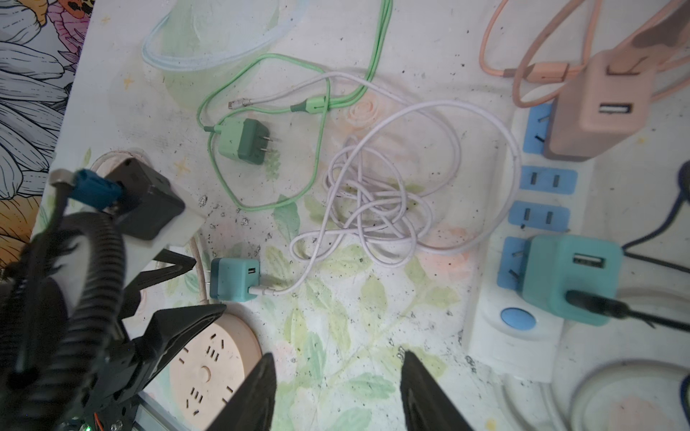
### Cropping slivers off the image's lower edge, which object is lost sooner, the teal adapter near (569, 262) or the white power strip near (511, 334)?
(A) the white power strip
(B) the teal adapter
A

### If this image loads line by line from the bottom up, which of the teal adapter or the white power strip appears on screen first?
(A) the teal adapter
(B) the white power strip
B

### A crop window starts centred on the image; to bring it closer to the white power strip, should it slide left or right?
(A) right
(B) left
A

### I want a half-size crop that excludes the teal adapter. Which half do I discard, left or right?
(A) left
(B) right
B

